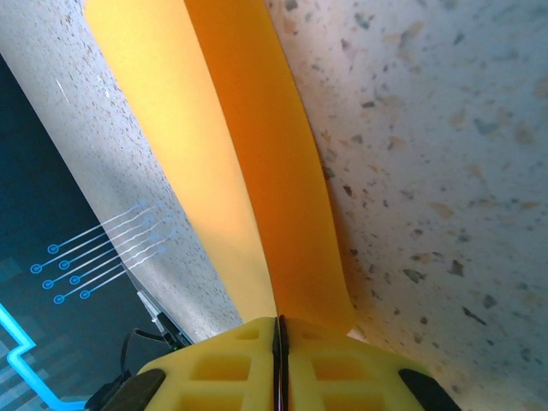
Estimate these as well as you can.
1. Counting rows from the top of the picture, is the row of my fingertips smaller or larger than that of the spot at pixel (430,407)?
The row number is smaller for the fingertips.
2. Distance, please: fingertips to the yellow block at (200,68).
That's about 7.0 cm.
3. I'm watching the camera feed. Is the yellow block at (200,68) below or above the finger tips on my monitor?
The yellow block at (200,68) appears above the finger tips in the photo.
